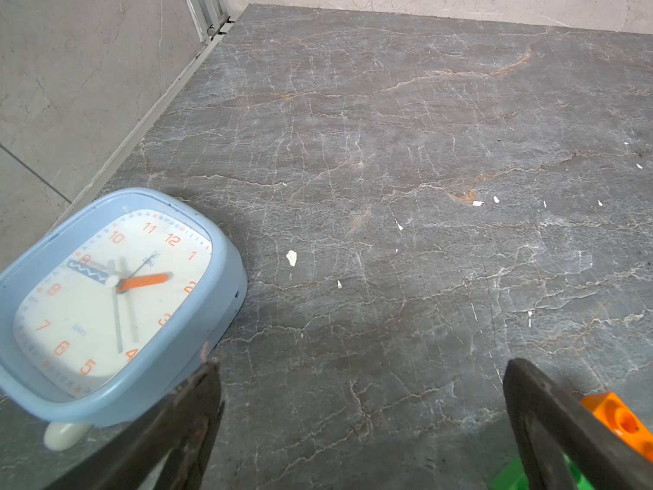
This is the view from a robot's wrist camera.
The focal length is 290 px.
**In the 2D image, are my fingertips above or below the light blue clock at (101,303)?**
below

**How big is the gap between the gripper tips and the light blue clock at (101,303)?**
5.2 inches

